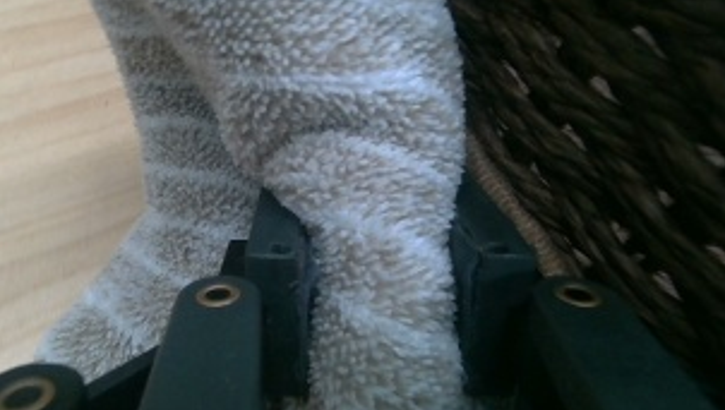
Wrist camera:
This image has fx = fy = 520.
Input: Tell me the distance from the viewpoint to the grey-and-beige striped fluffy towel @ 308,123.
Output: 8.9 centimetres
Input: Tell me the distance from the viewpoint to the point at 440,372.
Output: 8.2 centimetres
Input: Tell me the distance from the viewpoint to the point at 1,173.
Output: 13.4 centimetres
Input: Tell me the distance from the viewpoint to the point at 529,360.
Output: 7.9 centimetres
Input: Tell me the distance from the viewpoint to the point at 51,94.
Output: 14.9 centimetres
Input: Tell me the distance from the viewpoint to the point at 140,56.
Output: 10.3 centimetres
